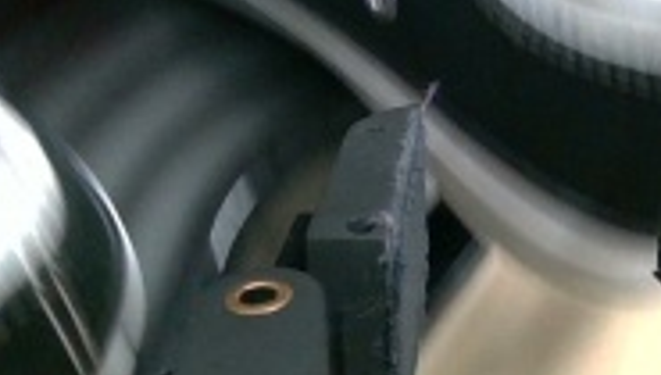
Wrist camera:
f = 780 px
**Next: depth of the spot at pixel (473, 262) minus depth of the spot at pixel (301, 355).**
0.225 m.

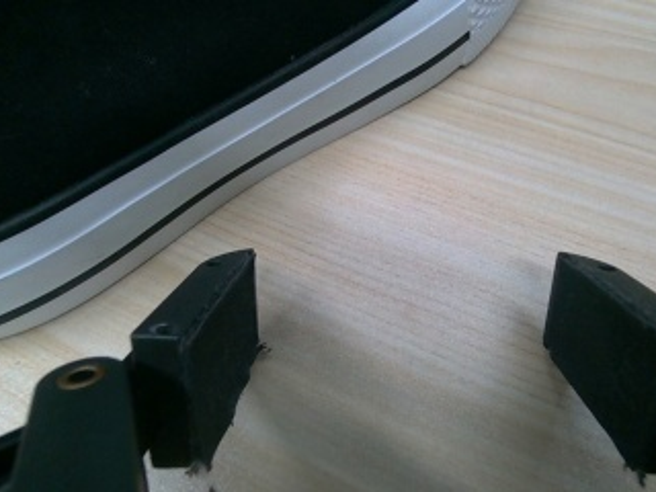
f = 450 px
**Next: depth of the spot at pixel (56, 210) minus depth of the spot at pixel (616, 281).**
0.022 m.

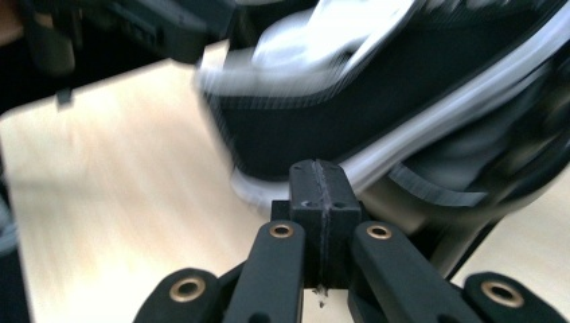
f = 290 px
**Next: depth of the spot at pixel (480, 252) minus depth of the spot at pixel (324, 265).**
0.160 m.

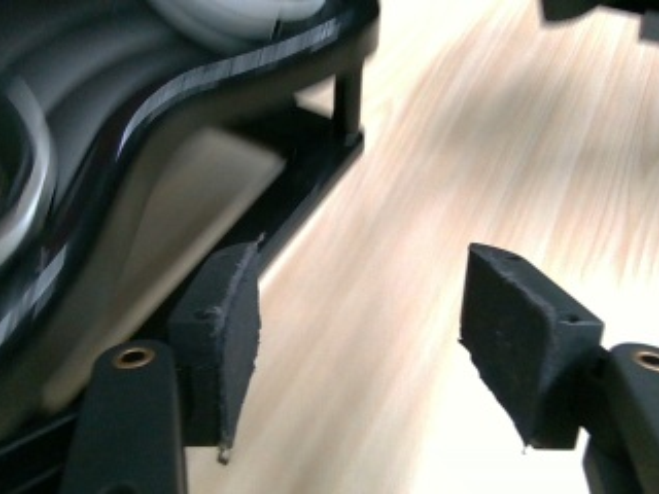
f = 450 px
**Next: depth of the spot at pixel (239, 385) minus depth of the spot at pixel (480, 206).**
-0.188 m.

